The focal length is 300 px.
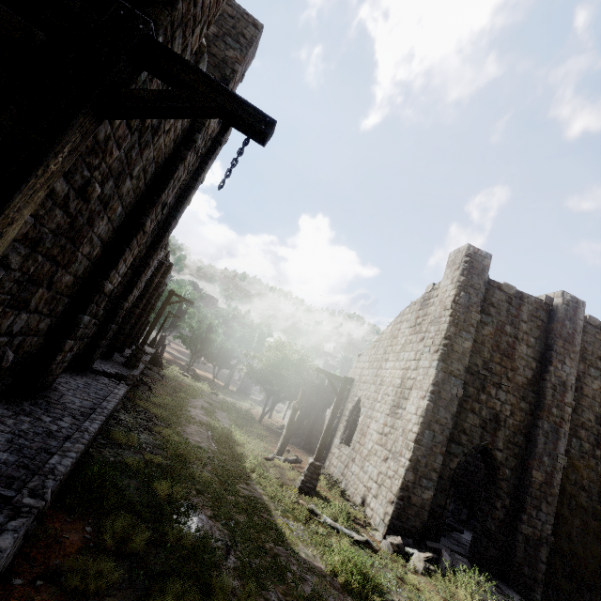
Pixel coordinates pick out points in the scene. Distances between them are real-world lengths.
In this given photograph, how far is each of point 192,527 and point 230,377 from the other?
38.9 meters

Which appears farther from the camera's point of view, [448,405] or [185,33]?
[448,405]

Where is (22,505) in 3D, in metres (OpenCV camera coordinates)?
(-3.27, 2.41, 3.53)

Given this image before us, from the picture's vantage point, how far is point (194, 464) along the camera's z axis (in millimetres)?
9789

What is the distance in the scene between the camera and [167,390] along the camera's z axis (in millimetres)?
22734

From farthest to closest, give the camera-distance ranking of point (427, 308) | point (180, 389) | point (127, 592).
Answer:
1. point (180, 389)
2. point (427, 308)
3. point (127, 592)

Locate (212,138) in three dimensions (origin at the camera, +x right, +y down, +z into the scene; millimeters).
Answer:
(-3949, -7286, 13516)

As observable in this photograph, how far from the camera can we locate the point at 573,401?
502 inches

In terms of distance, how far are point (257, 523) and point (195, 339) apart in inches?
1549

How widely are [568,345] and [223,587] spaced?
1588 centimetres

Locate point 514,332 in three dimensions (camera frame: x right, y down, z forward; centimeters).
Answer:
(959, 145, 1349)

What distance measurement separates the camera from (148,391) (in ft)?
64.3

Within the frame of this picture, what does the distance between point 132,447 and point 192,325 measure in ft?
118

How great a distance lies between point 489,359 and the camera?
13031mm

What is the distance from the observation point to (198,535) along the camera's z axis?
19.7 ft

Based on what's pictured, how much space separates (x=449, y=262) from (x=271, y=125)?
45.8 feet

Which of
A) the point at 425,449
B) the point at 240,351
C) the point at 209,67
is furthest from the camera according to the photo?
the point at 240,351

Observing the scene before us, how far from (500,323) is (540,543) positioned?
839 cm

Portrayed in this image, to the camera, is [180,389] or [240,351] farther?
[240,351]

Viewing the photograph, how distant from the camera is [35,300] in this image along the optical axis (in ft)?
17.9

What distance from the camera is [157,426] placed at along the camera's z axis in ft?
39.0

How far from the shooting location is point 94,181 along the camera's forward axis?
4434 millimetres

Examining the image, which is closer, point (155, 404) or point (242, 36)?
point (242, 36)
